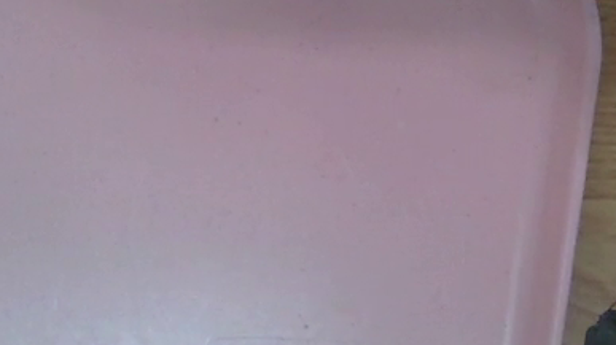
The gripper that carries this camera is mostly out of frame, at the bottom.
How far to the left or right of where the gripper is pointing is the pink tray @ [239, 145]? No need to be exact.
=> left by 12 mm
Distance from the jaw tips to the pink tray along the approach axis? No need to be exact.
=> 61 mm
